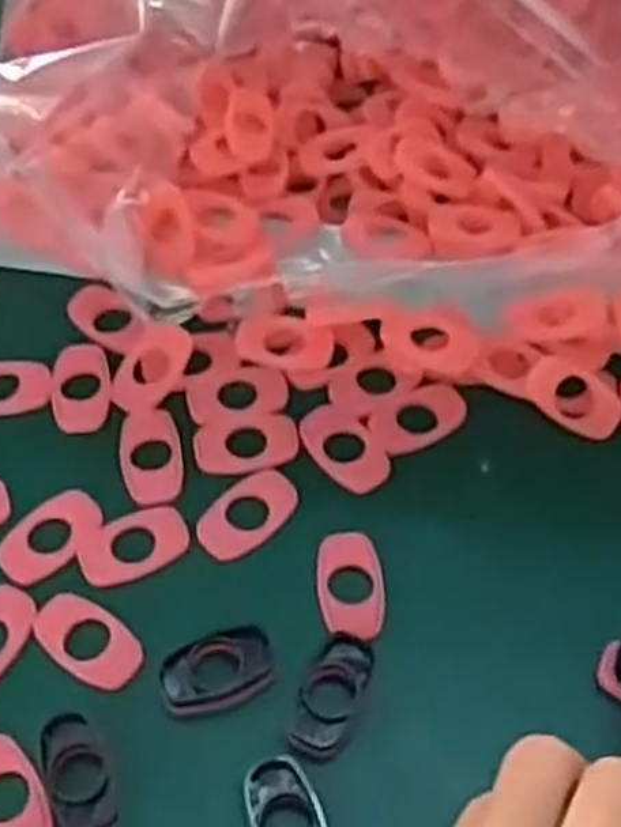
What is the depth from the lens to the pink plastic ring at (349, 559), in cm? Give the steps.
Opposite edges: (352, 532), (359, 640)
Real size parallel to the image plane ≈ 3.1 cm
Apparent size = sqrt((359 - 352)^2 + (640 - 532)^2) = 108 px
Focal length ≈ 1080 px
Depth = focal length * real size / apparent size = 1080 * 3.1 / 108 = 31.0 cm
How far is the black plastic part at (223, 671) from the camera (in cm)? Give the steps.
Opposite edges: (161, 691), (272, 654)
Real size parallel to the image plane ≈ 3.2 cm
Apparent size = sqrt((272 - 161)^2 + (691 - 654)^2) = 117 px
Depth = focal length * real size / apparent size = 1080 * 3.2 / 117 = 29.5 cm
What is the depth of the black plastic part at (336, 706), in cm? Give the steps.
Opposite edges: (355, 637), (306, 758)
Real size parallel to the image plane ≈ 3.6 cm
Apparent size = sqrt((355 - 306)^2 + (758 - 637)^2) = 131 px
Depth = focal length * real size / apparent size = 1080 * 3.6 / 131 = 29.7 cm
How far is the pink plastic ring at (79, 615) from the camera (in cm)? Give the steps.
Opposite edges: (43, 605), (134, 677)
Real size parallel to the image plane ≈ 3.2 cm
Apparent size = sqrt((134 - 43)^2 + (677 - 605)^2) = 116 px
Depth = focal length * real size / apparent size = 1080 * 3.2 / 116 = 29.8 cm
